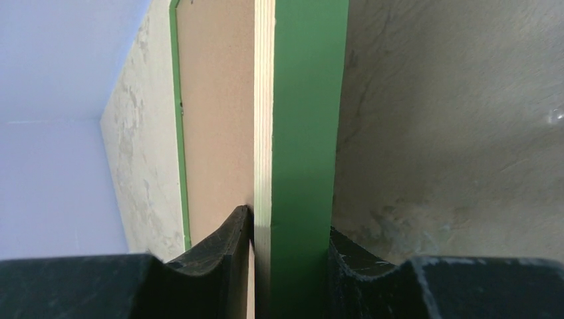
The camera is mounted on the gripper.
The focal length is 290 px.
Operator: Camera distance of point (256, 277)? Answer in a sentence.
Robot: Seen from the camera, point (256, 277) lies at a depth of 105 mm.
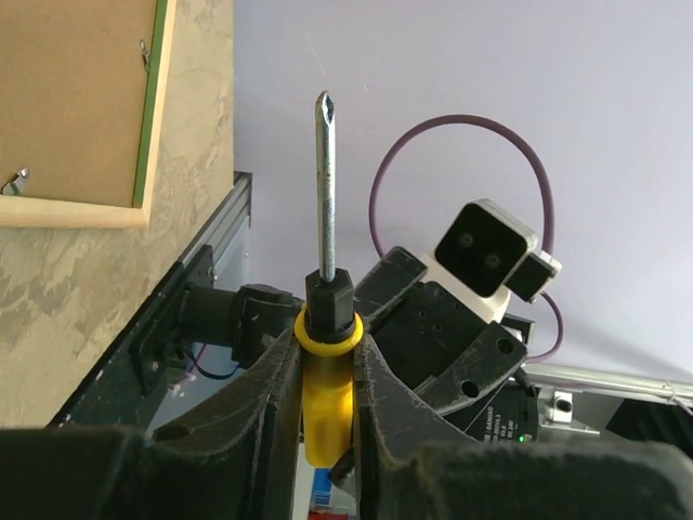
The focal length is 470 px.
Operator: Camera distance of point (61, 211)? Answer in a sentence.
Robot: Seen from the camera, point (61, 211) lies at a depth of 270 mm.
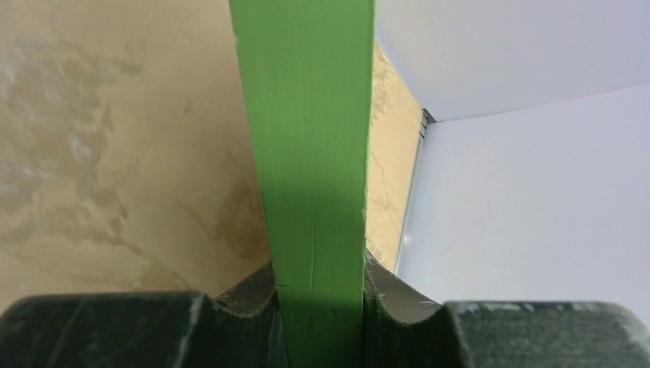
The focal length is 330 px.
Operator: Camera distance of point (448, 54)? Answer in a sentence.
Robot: Seen from the camera, point (448, 54) lies at a depth of 660 mm.
